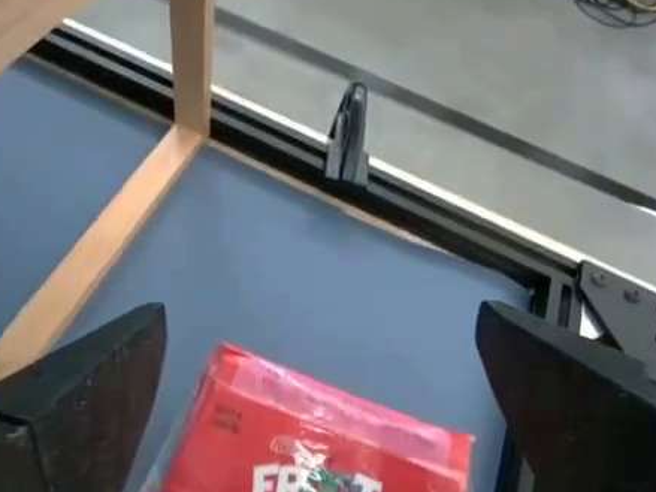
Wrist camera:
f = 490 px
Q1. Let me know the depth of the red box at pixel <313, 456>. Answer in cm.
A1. About 11.3 cm

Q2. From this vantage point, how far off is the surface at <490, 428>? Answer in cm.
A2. About 25.7 cm

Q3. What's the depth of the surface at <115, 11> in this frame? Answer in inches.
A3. About 53.8 in

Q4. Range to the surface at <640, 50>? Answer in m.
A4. About 2.039 m

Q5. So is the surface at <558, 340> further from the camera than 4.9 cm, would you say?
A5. Yes

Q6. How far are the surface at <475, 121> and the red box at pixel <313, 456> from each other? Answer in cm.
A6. About 164.2 cm

